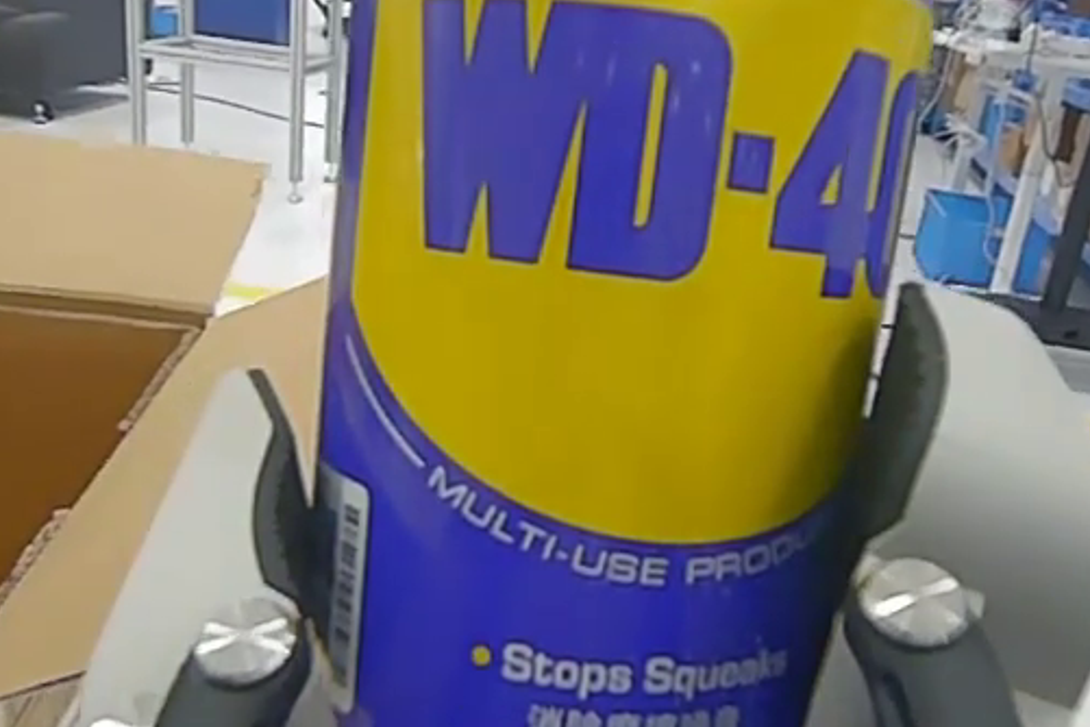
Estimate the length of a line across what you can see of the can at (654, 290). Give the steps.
Actual size ≈ 5.2 cm
Edges: (332, 265), (881, 308)
Apparent size = sqrt((881 - 332)^2 + (308 - 265)^2) = 551 px
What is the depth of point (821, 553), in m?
0.101
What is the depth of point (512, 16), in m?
0.083
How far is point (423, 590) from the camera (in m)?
0.094
